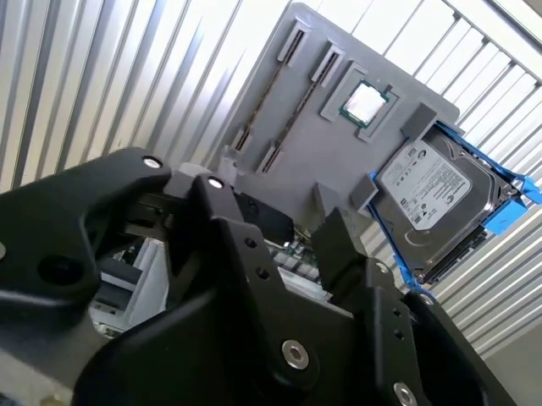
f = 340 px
Distance from camera to the surface at (373, 84): does it exceed 10 cm? Write 1 for yes and 0 for no.
=> 1
Distance from camera to the surface at (531, 137): does it exceed 21 cm? Write 1 for yes and 0 for no.
=> 1
Distance from camera to the surface at (196, 320): does it exceed 20 cm? Write 1 for yes and 0 for no.
=> 0
Distance from camera to the surface at (328, 101): does it exceed 58 cm? Write 1 for yes and 0 for no.
=> 0
Distance from camera to the surface at (122, 63): does it exceed 10 cm? Write 1 for yes and 0 for no.
=> 1
Distance from camera to the surface at (217, 183): does it exceed 26 cm? Write 1 for yes and 0 for no.
=> 0
